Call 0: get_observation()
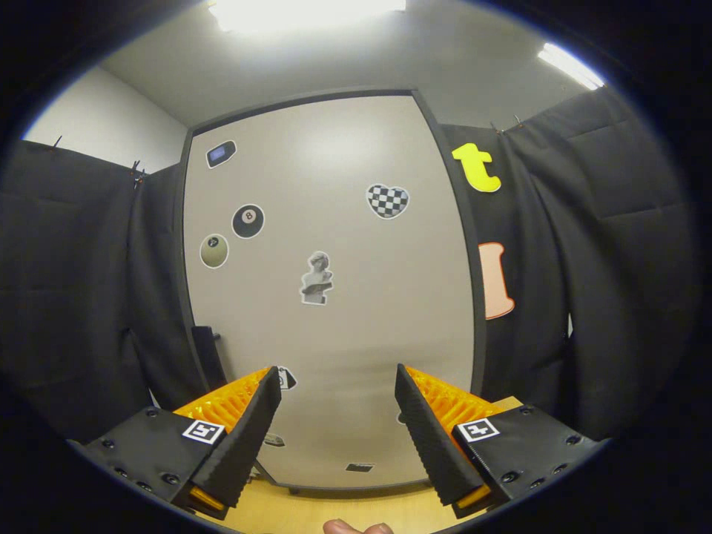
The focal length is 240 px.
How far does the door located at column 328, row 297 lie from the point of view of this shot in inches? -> 10.4 inches
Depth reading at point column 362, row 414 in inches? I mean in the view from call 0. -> 10.3 inches
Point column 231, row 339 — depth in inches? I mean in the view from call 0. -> 10.2 inches
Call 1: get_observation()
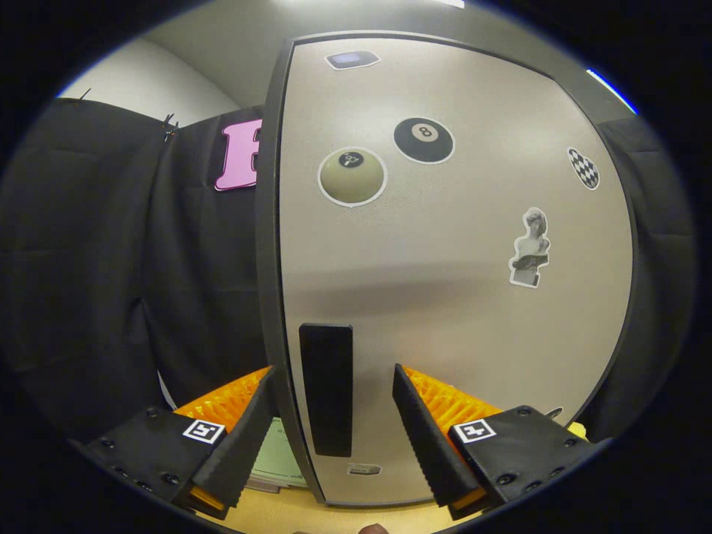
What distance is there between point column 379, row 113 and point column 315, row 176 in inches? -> 3.1 inches
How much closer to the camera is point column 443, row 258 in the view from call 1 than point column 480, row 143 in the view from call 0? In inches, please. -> 33.0 inches
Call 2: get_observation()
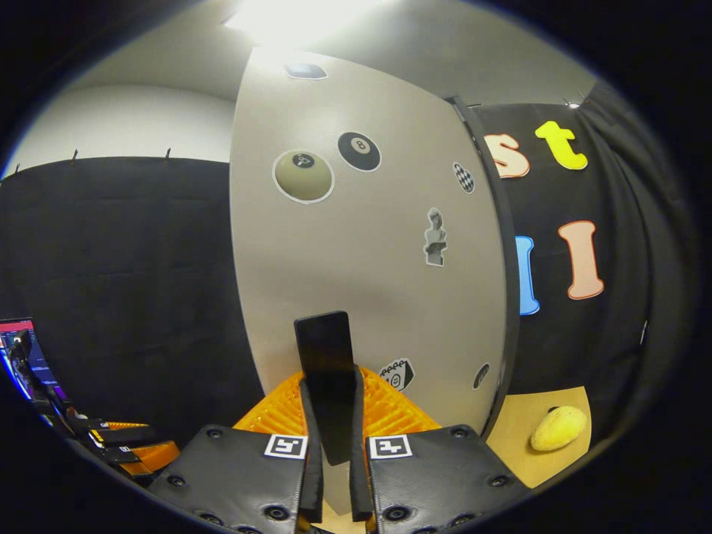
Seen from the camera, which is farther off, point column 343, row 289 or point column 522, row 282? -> point column 522, row 282
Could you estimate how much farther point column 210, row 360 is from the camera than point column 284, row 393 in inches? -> 32.1 inches
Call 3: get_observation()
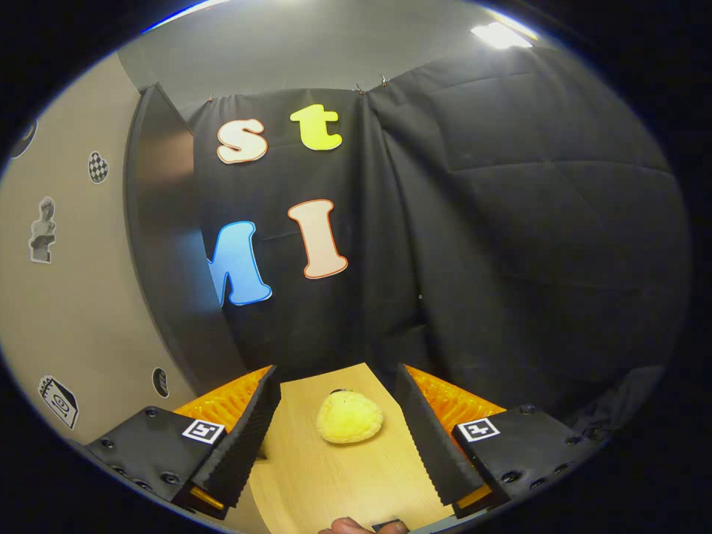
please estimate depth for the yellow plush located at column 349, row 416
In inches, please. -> 18.5 inches
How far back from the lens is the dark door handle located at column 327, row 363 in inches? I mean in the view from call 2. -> 4.6 inches
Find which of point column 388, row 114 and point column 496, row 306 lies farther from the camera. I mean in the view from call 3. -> point column 388, row 114
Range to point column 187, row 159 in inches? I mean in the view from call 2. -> 37.6 inches
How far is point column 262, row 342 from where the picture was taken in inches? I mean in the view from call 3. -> 31.3 inches
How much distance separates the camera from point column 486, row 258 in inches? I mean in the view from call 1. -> 5.8 inches
